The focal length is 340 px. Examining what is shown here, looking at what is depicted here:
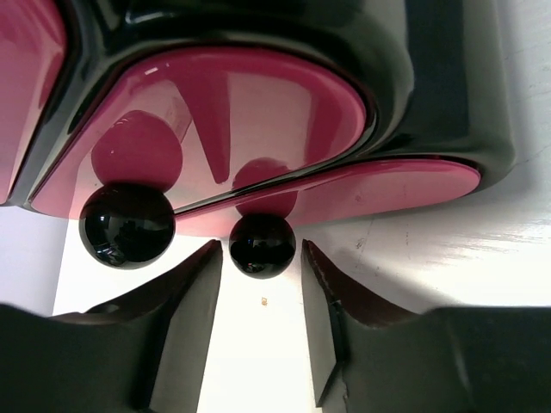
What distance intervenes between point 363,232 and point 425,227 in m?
0.029

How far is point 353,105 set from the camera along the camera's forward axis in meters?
0.061

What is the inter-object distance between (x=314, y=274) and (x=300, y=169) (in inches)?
1.40

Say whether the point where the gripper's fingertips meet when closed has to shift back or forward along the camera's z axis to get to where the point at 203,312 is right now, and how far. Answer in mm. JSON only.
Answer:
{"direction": "back", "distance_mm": 37}

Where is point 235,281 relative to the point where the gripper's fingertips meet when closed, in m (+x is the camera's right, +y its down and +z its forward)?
(-0.021, 0.030, 0.075)

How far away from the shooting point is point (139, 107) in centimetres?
6.4

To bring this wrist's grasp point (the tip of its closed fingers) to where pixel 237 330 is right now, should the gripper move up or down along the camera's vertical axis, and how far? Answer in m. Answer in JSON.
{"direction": "down", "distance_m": 0.059}

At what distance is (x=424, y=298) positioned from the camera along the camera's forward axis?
0.423 ft

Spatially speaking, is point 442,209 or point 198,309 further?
point 442,209

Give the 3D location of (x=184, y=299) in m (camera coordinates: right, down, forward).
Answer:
(-0.024, 0.023, 0.089)

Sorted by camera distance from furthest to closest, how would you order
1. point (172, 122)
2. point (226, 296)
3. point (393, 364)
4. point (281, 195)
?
point (226, 296) > point (281, 195) > point (172, 122) > point (393, 364)

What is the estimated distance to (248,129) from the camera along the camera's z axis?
0.233 feet

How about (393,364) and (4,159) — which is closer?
(393,364)

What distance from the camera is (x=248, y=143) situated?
78mm

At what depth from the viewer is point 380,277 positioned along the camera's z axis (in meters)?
0.144

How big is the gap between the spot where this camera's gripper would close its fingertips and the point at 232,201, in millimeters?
30

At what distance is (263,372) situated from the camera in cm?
19.0

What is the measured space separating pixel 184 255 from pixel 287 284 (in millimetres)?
130

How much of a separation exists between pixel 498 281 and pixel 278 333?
0.372 ft

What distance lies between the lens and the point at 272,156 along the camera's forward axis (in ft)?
0.276

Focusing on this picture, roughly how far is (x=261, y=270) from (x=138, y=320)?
8.3 centimetres

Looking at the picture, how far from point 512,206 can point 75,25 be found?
12.7cm

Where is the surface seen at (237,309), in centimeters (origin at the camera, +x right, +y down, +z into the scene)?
(-2.5, 6.3, 21.8)

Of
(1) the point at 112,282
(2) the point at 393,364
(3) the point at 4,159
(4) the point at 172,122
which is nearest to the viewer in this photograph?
(2) the point at 393,364

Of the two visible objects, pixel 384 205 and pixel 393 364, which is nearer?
pixel 393 364

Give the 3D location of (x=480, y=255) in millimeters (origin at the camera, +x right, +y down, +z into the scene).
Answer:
(71, 15, 116)

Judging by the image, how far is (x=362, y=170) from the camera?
0.093 meters
